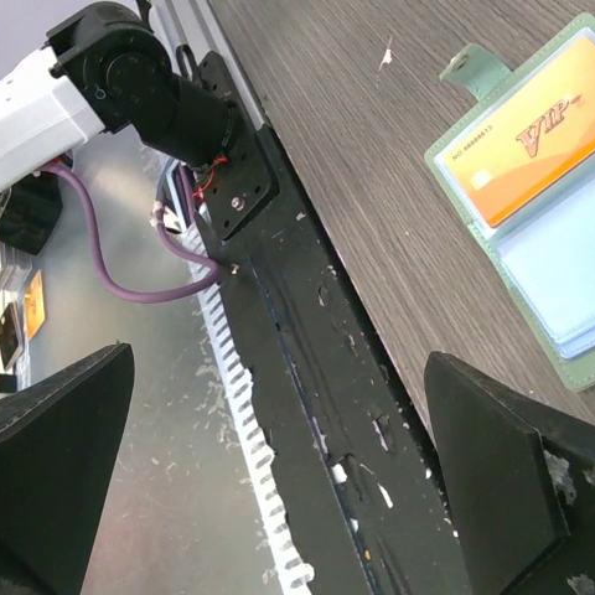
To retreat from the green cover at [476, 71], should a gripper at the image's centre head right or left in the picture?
left
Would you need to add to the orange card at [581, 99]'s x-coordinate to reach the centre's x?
no
